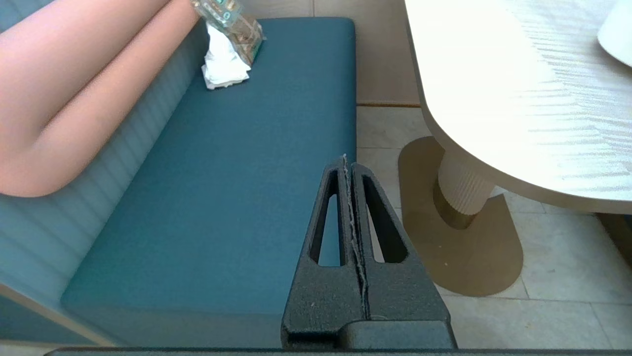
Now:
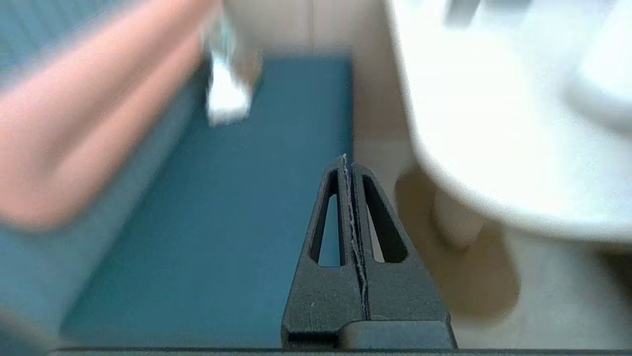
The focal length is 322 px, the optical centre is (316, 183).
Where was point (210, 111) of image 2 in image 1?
[207, 76]
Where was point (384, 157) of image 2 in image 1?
[389, 126]
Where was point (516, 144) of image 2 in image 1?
[536, 101]
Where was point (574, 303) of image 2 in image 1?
[580, 272]
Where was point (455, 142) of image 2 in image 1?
[469, 100]
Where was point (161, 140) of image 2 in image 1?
[156, 108]
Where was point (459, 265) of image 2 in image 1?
[464, 234]
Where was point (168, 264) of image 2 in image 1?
[167, 235]
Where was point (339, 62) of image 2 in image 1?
[342, 24]
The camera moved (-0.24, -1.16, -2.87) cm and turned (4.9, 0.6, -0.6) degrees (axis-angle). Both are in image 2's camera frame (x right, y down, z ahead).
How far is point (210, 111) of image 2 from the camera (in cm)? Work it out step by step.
In image 1: (207, 76)
Lens distortion: small
Corrected for the turn = (207, 76) rotated by (-4.9, -0.6, 0.6) degrees = (207, 104)
Parallax in y = 104 - 111 = -7 px, too small to triangulate
Estimated depth ~ 98.9 cm
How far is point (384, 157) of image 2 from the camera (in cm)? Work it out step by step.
In image 1: (389, 126)
Lens distortion: small
Corrected for the turn = (389, 126) rotated by (-4.9, -0.6, 0.6) degrees = (385, 155)
Parallax in y = 155 - 157 = -2 px, too small to triangulate
Estimated depth ~ 161.4 cm
